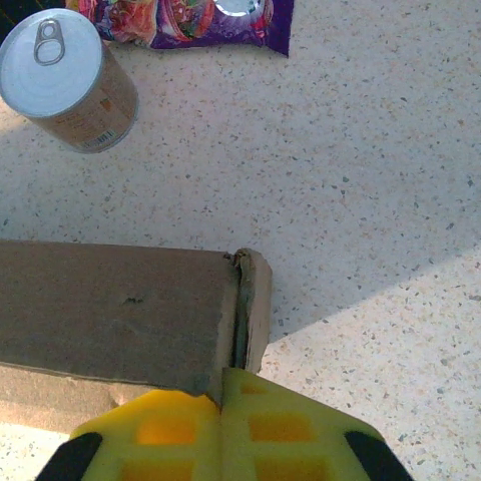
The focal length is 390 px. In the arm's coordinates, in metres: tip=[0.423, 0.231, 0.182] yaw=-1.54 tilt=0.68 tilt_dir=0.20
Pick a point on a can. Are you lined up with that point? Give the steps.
Can: pixel (59, 77)
Going straight down, the gripper lands at: (257, 349)
Offset right in the picture ≈ -0.116 m
Offset up in the picture ≈ 0.171 m
Picture right, in the arm's axes = (cos(yaw), sin(yaw)) = (cos(-1.54), sin(-1.54)) = (0.031, -1.000)
Picture up, in the arm's axes = (-sin(yaw), cos(yaw)) = (1.000, 0.031)
Move = offset right · picture right + offset up · picture up = -0.116 · (0.031, -1.000) + 0.171 · (1.000, 0.031) = (0.167, 0.121) m
Target = tip + move = (0.423, 0.231) + (0.167, 0.121) = (0.590, 0.352) m
Distance to move = √(0.167² + 0.121²) = 0.206 m
Lined up (within 0.02 m)? 0.206 ≥ 0.02, so no
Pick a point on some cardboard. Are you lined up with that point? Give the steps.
Cardboard: pixel (39, 335)
Going straight down, the gripper lands at: (257, 349)
Offset right in the picture ≈ -0.037 m
Offset up in the picture ≈ 0.014 m
Picture right, in the arm's axes = (cos(yaw), sin(yaw)) = (cos(-1.54), sin(-1.54)) = (0.031, -1.000)
Picture up, in the arm's axes = (-sin(yaw), cos(yaw)) = (1.000, 0.031)
Move = offset right · picture right + offset up · picture up = -0.037 · (0.031, -1.000) + 0.014 · (1.000, 0.031) = (0.013, 0.037) m
Target = tip + move = (0.423, 0.231) + (0.013, 0.037) = (0.436, 0.268) m
Distance to move = √(0.013² + 0.037²) = 0.039 m
Lined up (within 0.02 m)? 0.039 ≥ 0.02, so no
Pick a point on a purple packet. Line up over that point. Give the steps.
Purple packet: pixel (157, 24)
Going straight down, the gripper lands at: (257, 349)
Offset right in the picture ≈ -0.063 m
Offset up in the picture ≈ 0.232 m
Picture right, in the arm's axes = (cos(yaw), sin(yaw)) = (cos(-1.54), sin(-1.54)) = (0.031, -1.000)
Picture up, in the arm's axes = (-sin(yaw), cos(yaw)) = (1.000, 0.031)
Move = offset right · picture right + offset up · picture up = -0.063 · (0.031, -1.000) + 0.232 · (1.000, 0.031) = (0.230, 0.070) m
Target = tip + move = (0.423, 0.231) + (0.230, 0.070) = (0.653, 0.301) m
Distance to move = √(0.230² + 0.070²) = 0.240 m
Lined up before moving (within 0.02 m)? 0.240 ≥ 0.02, so no
